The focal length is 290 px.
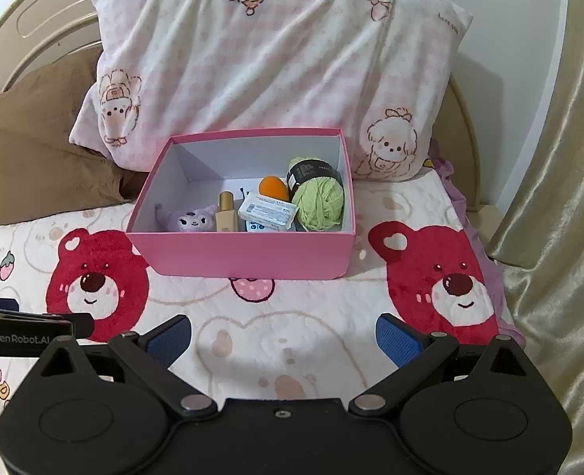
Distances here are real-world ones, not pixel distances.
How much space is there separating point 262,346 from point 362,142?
14.07 inches

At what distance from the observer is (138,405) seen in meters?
0.049

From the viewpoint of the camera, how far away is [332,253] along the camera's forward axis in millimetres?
348

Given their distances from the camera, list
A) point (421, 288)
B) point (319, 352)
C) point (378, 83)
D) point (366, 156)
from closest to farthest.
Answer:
point (319, 352) < point (421, 288) < point (378, 83) < point (366, 156)

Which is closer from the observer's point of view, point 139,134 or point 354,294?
point 354,294

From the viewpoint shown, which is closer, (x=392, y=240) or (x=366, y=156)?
(x=392, y=240)

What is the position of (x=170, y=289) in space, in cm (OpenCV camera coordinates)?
(-17.6, 7.4, 39.4)

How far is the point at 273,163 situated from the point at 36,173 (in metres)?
0.522

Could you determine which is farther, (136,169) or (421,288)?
(136,169)

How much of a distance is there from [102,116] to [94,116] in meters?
0.034

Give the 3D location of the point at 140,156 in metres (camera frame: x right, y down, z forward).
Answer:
(-0.268, -0.147, 0.455)

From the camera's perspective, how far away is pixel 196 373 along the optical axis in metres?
0.314

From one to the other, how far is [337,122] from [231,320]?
1.118 ft

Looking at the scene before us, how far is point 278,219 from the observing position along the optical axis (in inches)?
16.19

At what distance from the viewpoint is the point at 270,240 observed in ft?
1.079

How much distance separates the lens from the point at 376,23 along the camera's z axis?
1.191ft

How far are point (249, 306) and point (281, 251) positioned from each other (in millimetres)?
90

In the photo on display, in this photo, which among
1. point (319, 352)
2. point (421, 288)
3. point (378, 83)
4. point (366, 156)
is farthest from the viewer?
point (366, 156)

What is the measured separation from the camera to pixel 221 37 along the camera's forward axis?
1.206 ft

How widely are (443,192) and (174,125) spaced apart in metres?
0.490

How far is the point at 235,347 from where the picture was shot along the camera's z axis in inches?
13.27

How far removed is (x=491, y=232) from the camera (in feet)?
2.387

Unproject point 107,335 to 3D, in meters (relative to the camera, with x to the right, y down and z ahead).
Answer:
(-0.265, 0.138, 0.342)
